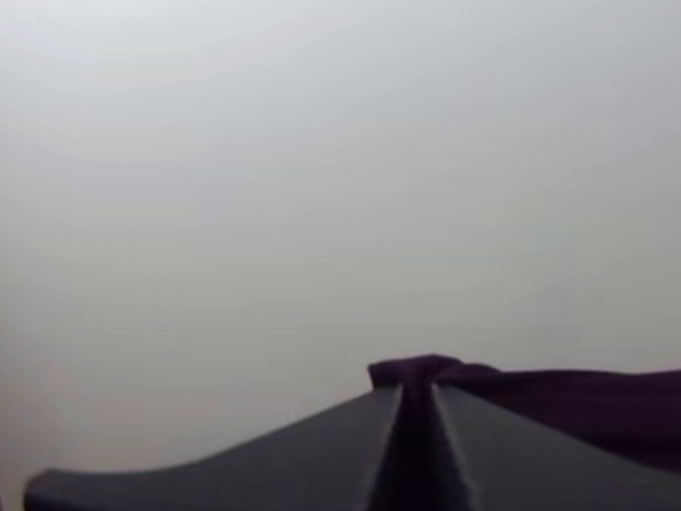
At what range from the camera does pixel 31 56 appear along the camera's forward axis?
0.627m

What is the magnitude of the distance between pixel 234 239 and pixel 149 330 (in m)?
0.157

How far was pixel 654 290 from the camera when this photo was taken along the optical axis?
1.964ft

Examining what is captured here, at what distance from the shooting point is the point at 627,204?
1.943 feet

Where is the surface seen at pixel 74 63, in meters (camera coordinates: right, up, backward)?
(-0.350, 0.243, -0.625)

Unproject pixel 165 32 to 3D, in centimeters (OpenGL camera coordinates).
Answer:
(-22.0, 26.9, -61.6)

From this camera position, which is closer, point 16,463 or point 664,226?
point 664,226

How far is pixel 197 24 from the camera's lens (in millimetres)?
613

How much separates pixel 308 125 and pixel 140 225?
23.2 centimetres

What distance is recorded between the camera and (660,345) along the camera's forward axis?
1.989ft

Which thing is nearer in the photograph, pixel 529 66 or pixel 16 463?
pixel 529 66

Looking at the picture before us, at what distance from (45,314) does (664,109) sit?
82.8 centimetres

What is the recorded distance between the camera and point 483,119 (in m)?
0.599

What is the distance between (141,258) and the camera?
2.089 ft

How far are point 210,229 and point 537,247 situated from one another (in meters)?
0.376

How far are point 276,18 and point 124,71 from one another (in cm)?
20.0

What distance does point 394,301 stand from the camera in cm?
62.0

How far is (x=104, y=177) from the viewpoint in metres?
0.633

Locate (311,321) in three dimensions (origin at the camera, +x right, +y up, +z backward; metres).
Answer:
(-0.034, -0.075, -0.629)

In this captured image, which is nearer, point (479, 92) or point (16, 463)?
point (479, 92)

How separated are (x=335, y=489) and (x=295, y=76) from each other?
1.981 feet
